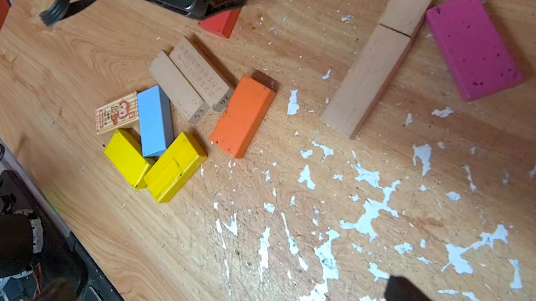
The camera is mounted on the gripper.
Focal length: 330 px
To extend this photo's scene beyond the gripper, continuing away from the purple block near <471, 45>, should I add canvas on the right or left edge?
Answer: left
The purple block near <471, 45> sits toward which compass direction, east or west, if this photo was taken with the camera level and looking south?
Answer: west
